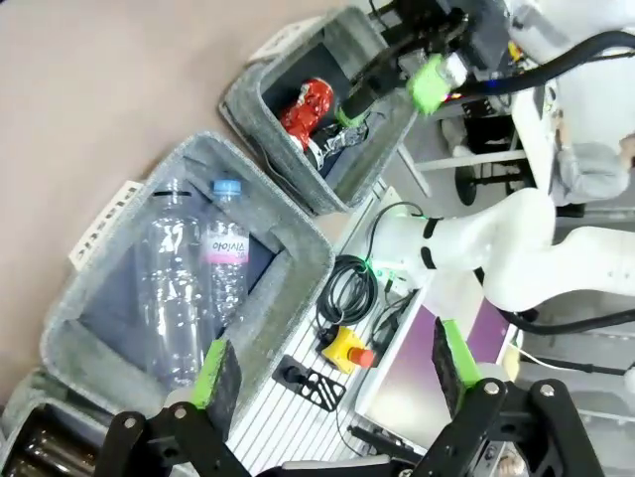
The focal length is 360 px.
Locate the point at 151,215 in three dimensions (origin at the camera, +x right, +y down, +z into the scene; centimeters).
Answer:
(-18.2, -3.1, 36.4)

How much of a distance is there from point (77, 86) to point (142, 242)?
0.650ft

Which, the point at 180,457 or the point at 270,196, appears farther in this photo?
the point at 270,196

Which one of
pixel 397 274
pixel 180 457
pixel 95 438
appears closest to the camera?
pixel 180 457

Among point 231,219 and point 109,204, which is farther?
point 231,219

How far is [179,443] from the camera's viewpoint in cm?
8.1

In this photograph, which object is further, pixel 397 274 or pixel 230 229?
pixel 397 274

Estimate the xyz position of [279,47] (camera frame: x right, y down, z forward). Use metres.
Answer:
(-0.049, -0.247, 0.405)

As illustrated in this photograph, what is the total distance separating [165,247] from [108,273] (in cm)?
7.1

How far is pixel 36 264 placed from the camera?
1.005 feet

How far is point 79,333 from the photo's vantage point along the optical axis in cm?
31.7

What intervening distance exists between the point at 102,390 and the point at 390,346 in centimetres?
49.9

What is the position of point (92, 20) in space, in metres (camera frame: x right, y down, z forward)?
(-0.268, -0.266, 0.308)

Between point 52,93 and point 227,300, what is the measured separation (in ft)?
1.072

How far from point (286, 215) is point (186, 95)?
0.624 feet

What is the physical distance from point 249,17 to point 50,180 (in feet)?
1.079

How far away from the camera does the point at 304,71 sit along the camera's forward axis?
0.468 metres

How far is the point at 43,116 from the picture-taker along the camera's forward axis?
29.6cm

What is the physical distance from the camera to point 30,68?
0.275 m

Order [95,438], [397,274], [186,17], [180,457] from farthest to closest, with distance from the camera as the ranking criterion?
[397,274], [186,17], [95,438], [180,457]

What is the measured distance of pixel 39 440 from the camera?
264 millimetres

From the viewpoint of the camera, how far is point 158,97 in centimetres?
36.8

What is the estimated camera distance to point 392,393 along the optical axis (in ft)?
2.109
